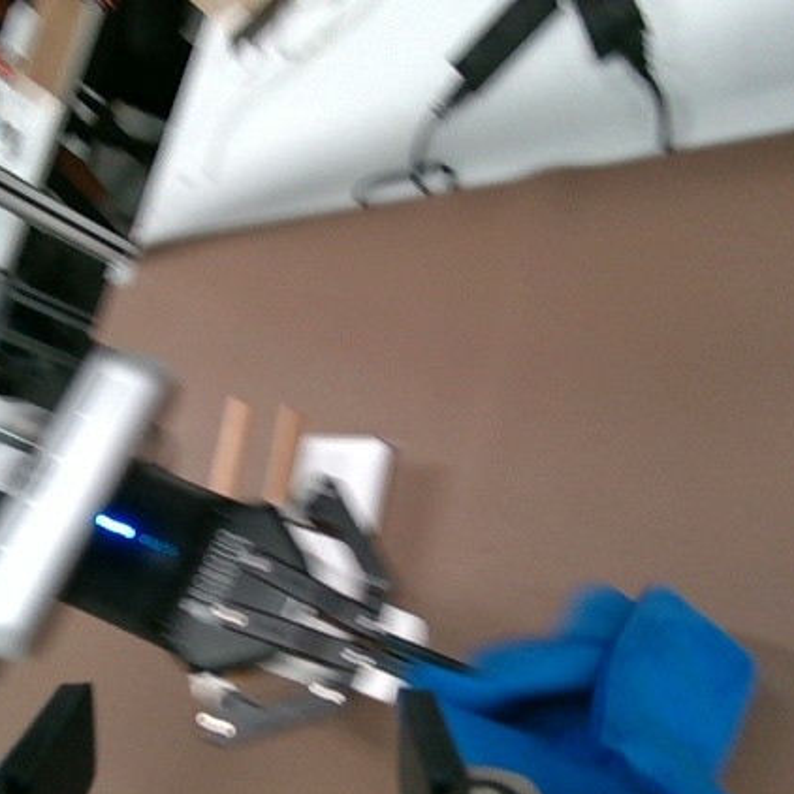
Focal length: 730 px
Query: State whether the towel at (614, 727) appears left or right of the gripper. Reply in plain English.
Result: To grasp the towel at (614, 727), the jaws have to slide right.
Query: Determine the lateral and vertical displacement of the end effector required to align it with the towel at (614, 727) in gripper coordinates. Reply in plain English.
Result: To center the towel at (614, 727) on the tool axis, the gripper moves 9.9 centimeters right and 2.0 centimeters down.
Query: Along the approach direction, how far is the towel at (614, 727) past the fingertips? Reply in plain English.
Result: Counting only the direction the gripper points, the towel at (614, 727) is ahead of the jaw tips by 3.4 centimeters.
